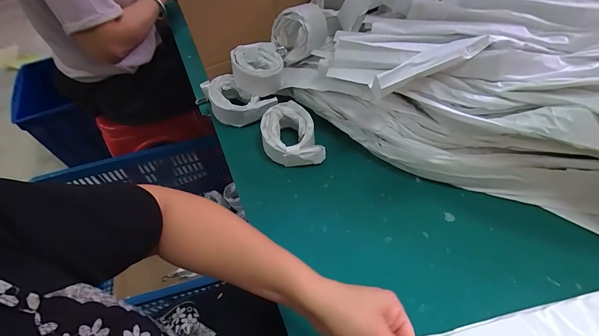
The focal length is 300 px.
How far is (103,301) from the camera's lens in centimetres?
21.7

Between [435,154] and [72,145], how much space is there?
1479 mm

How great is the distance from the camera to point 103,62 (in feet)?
2.42

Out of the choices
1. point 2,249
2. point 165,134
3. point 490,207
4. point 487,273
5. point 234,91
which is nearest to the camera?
point 2,249

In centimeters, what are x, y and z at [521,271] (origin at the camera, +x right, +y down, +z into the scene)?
(29.1, 13.6, 39.2)

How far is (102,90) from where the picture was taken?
1.04 m

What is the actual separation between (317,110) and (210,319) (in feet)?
1.29

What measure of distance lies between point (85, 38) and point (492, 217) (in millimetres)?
873

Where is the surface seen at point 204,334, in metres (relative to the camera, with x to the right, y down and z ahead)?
(-0.139, 0.244, 0.437)

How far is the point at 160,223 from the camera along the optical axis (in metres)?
0.32

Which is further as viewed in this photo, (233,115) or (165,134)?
(165,134)

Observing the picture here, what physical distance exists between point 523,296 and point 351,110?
0.34m

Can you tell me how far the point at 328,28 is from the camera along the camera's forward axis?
1.729ft

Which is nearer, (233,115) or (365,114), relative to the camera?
(365,114)

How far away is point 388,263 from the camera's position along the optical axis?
40.4 centimetres

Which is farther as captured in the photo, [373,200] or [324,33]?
[324,33]

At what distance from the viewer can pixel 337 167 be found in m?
0.50

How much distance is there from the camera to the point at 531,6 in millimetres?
435

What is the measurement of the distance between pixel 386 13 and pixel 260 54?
0.770ft

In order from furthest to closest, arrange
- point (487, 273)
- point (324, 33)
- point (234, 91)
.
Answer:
point (234, 91)
point (324, 33)
point (487, 273)

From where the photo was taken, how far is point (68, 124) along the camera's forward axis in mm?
1222

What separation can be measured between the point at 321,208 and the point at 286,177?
0.08 m

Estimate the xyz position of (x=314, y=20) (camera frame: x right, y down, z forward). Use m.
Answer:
(0.025, -0.247, 0.500)
